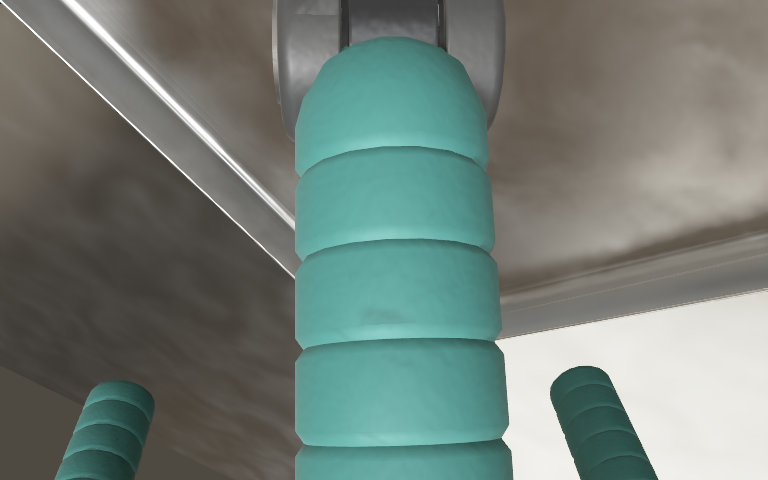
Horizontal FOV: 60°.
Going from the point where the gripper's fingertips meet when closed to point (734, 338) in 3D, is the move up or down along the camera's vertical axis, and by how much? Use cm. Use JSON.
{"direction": "down", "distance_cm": 4.8}

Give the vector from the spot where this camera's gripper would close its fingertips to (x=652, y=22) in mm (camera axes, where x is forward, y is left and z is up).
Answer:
(138, -114, 97)

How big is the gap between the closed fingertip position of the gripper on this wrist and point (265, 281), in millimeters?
408

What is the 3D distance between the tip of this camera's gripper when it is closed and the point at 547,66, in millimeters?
206

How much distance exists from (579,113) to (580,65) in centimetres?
2.6

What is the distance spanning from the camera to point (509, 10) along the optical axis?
0.943ft

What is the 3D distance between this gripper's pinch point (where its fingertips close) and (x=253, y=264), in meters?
0.398

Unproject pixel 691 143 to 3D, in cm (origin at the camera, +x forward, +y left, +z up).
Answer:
(30.1, -14.0, 4.4)

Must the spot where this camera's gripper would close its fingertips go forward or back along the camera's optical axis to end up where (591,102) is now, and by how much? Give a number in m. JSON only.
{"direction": "forward", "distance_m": 0.174}

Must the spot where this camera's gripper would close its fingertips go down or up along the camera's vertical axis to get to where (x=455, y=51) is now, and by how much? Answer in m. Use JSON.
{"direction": "up", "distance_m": 0.022}

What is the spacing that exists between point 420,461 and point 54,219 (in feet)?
2.032

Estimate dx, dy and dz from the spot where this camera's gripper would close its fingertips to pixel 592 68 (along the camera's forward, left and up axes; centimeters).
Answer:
(16.2, -9.7, 8.5)

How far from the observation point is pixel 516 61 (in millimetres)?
304

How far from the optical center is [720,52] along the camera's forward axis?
26.8cm

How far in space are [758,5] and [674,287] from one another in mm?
145

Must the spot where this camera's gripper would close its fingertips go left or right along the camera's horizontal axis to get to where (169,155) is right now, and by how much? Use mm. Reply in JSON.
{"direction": "left", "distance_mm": 124}

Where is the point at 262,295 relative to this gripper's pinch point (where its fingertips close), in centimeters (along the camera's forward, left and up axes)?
(41.5, 9.5, -3.6)

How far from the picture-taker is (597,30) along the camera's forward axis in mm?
280

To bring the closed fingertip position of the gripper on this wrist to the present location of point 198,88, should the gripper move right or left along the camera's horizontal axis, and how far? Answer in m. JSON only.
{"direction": "left", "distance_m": 0.105}

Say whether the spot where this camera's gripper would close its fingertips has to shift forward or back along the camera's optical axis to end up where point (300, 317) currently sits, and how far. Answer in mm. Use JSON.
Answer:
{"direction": "back", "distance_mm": 88}
